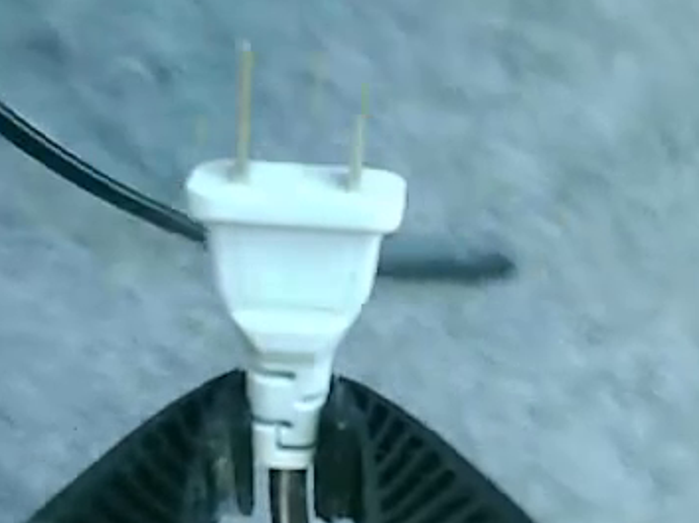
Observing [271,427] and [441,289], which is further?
[441,289]

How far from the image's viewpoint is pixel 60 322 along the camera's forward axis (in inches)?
6.68

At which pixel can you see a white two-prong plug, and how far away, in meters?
(291,241), 0.107 meters

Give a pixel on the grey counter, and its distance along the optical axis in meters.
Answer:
[688, 64], 0.172 meters

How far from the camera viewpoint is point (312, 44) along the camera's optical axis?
16.5cm

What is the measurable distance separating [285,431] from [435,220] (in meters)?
0.07

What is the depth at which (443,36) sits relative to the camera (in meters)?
0.17

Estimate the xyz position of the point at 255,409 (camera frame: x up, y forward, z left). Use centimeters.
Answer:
(-2.0, 12.1, 1.3)

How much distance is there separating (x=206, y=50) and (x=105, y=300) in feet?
0.17

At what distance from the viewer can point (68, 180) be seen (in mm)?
165

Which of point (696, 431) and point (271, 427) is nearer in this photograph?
point (271, 427)

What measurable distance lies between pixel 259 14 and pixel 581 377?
0.10 meters

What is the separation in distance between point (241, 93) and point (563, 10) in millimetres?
63

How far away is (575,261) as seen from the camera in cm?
17.6

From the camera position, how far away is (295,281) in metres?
0.11

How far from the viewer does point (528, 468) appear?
0.18 meters

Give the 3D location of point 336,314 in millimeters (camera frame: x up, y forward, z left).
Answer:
(-7, 112, 2)

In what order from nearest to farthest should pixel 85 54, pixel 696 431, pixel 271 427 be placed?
pixel 271 427 → pixel 85 54 → pixel 696 431

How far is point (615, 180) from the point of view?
0.572ft
